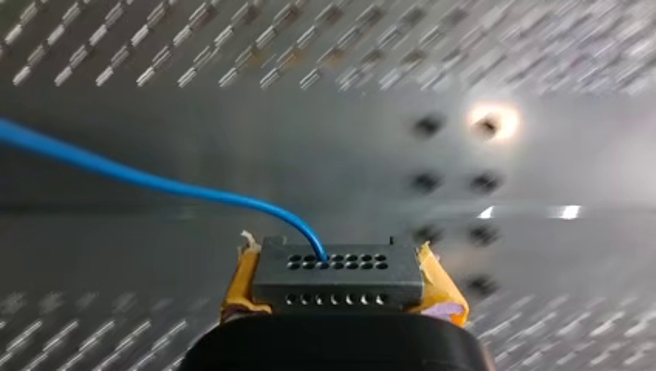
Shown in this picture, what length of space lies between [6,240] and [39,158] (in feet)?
0.161

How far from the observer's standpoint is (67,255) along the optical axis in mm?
248

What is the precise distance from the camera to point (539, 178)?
0.803 feet

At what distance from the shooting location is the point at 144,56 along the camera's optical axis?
0.741 feet

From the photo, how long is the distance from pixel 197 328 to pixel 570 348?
0.212m

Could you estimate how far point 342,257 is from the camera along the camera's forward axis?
0.127 meters

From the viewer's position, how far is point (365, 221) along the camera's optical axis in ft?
0.812

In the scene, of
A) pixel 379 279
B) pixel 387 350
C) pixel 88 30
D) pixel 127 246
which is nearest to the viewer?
pixel 387 350

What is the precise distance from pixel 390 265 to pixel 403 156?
125 millimetres

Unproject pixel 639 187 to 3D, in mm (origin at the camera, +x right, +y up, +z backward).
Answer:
(164, 6, -247)

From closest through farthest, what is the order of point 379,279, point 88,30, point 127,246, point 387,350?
point 387,350 → point 379,279 → point 88,30 → point 127,246

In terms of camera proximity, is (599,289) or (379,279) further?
(599,289)

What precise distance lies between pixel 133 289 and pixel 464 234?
0.594ft

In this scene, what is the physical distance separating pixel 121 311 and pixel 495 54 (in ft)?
0.780

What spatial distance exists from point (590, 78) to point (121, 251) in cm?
25.7

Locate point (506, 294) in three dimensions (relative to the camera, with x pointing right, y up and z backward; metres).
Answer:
(0.098, -0.053, -0.259)

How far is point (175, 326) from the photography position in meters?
0.259

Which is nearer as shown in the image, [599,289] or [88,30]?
[88,30]

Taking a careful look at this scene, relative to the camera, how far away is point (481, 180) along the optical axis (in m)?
0.244

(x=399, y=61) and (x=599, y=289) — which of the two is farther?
(x=599, y=289)

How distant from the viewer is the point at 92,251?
9.74 inches

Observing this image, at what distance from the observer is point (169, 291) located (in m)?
0.254

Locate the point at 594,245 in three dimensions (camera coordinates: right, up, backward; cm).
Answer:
(14.4, -2.5, -25.4)
